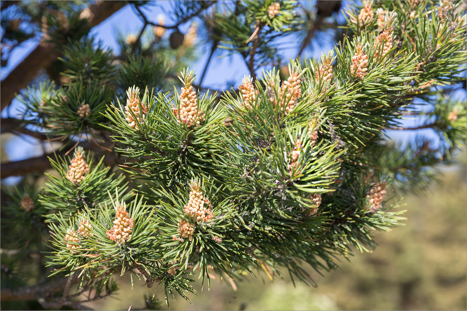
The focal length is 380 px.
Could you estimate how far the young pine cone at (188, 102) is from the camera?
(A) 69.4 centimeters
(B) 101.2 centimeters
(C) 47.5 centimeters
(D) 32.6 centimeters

D

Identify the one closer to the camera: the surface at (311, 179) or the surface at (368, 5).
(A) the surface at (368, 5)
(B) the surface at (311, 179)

B

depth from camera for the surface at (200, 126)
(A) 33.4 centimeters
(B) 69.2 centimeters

A

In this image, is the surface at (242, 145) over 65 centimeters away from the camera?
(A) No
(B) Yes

A

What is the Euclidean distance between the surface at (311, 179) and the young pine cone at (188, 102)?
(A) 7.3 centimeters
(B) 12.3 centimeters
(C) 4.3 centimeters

B

